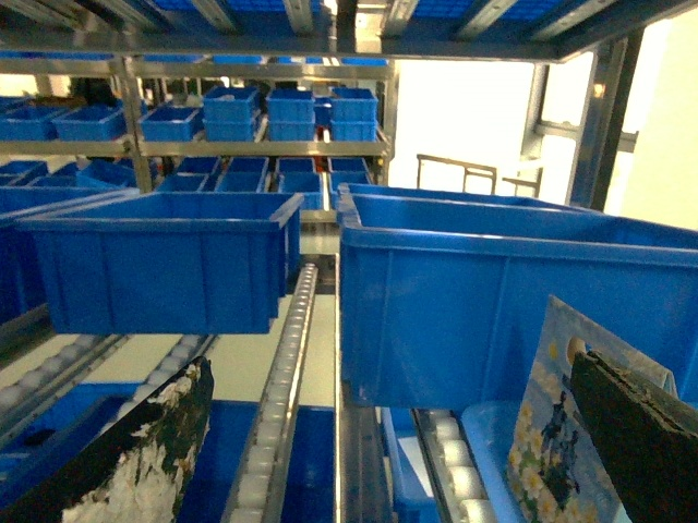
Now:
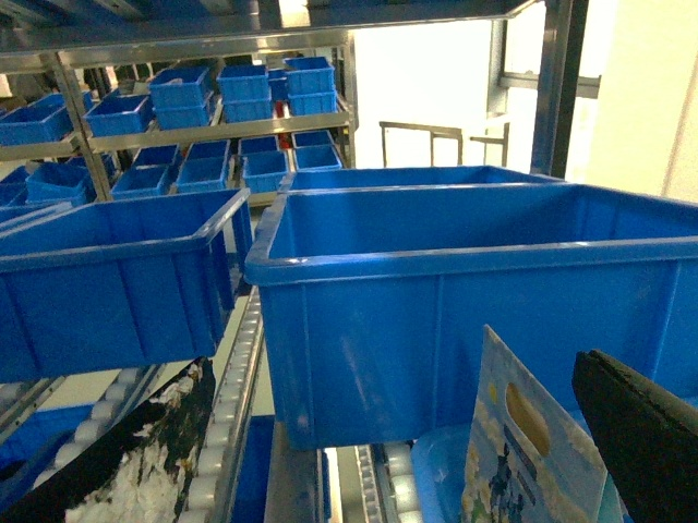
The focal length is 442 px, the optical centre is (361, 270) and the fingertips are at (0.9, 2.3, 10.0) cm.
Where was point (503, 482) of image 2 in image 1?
[557, 426]
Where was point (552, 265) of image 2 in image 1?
[605, 260]
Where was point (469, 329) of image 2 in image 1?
[525, 311]
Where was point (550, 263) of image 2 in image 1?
[603, 258]
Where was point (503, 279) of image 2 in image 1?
[559, 269]
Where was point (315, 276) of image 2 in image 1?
[401, 244]
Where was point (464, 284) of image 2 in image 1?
[525, 269]
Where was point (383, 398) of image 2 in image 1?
[442, 366]
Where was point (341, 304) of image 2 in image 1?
[419, 273]
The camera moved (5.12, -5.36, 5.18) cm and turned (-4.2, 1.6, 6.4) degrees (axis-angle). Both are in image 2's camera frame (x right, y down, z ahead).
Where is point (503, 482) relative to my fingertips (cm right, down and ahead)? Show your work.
Same point in image 1: (557, 426)
Lens distortion: small
Without the rotation = (557, 426) rotated by (4.2, -1.6, -6.4) degrees = (552, 368)
Disparity in y = 368 - 482 = -114 px
Pixels from centre = 368 - 270 = 98 px
Depth = (focal length · move down - pixels from centre · move ahead) / disparity = (442 · (-5.36) - 98 · 5.18) / (-114) = (-2369.12 - 507.64) / (-114) = -2876.76 / (-114) = 25.2 cm
Right of the camera ≈ 8.2 cm
Down from the camera ≈ 12.3 cm
From the fingertips = (right, down, depth) - fingertips = (8.2, 12.3, 25.2) - (0.9, 2.3, 10.0) = (7.3, 10.0, 15.2) cm
Is that point where the fingertips would close? no
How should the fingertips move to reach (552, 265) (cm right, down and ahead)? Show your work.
Same point in image 1: (605, 260)
Lens distortion: small
Without the rotation = (605, 260) rotated by (4.2, -1.6, -6.4) degrees = (586, 202)
Disparity in y = 202 - 265 = -63 px
Pixels from centre = 202 - 270 = -68 px
Depth = (focal length · move down - pixels from centre · move ahead) / disparity = (442 · (-5.36) - (-68) · 5.18) / (-63) = (-2369.12 - (-352.24)) / (-63) = -2016.88 / (-63) = 32.0 cm
Right of the camera = (x - centre x) · depth / focal length = (552 - 361) · 32.0 / 442 = 13.8 cm
Down from the camera = (y - centre y) · depth / focal length = (265 - 270) · 32.0 / 442 = -0.4 cm
From the fingertips = (right, down, depth) - fingertips = (13.8, -0.4, 32.0) - (0.9, 2.3, 10.0) = (12.9, -2.7, 22.0) cm
Is that point where the fingertips would close? no
